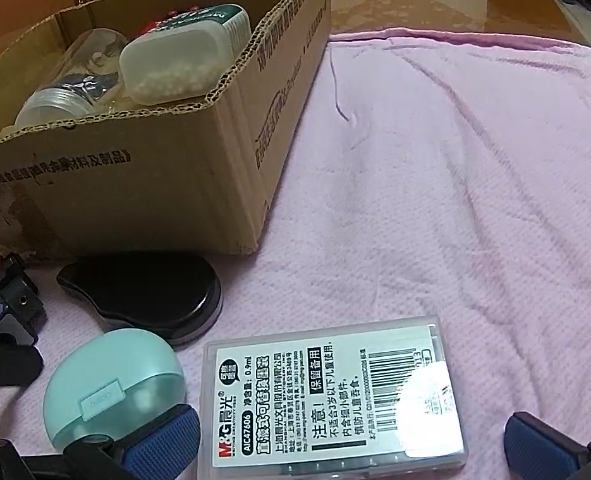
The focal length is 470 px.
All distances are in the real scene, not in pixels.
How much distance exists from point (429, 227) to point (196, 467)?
0.447ft

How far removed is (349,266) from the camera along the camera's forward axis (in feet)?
0.63

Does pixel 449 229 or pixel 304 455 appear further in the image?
pixel 449 229

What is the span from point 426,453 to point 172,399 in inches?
3.43

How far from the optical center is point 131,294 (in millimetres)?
188

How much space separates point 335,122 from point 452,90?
0.08 meters

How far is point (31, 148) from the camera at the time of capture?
0.17m

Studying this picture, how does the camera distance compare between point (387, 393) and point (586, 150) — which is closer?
point (387, 393)

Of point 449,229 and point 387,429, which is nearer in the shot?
point 387,429

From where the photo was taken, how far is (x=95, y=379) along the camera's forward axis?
15.1 centimetres

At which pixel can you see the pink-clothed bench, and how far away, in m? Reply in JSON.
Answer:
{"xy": [496, 187], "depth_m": 0.209}

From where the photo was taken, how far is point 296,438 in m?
0.14

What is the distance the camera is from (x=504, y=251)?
0.18 m

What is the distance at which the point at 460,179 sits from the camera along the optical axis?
8.55 inches

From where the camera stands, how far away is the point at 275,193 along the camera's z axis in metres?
0.23

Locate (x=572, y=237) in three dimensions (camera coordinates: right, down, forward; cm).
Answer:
(12.1, -0.4, 18.2)

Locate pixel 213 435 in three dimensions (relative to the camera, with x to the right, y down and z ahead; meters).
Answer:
(-0.028, 0.063, 0.144)

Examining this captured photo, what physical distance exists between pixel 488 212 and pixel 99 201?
0.551ft
